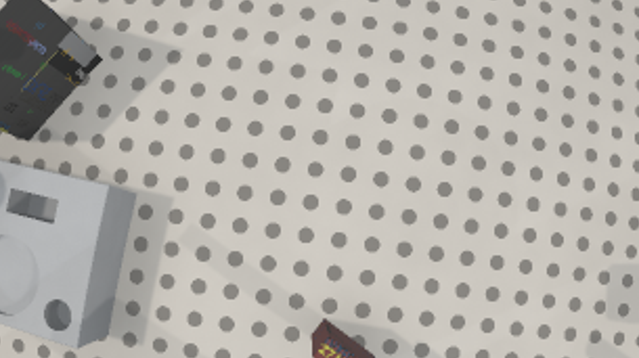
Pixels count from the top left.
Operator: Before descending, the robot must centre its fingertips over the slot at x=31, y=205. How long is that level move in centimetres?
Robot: 15
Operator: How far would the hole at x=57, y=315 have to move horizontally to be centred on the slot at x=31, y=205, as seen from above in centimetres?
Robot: 6
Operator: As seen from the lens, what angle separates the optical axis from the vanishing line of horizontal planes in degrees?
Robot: 83
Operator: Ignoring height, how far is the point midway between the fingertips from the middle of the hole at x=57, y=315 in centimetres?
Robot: 12
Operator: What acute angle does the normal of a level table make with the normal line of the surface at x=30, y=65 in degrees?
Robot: 90
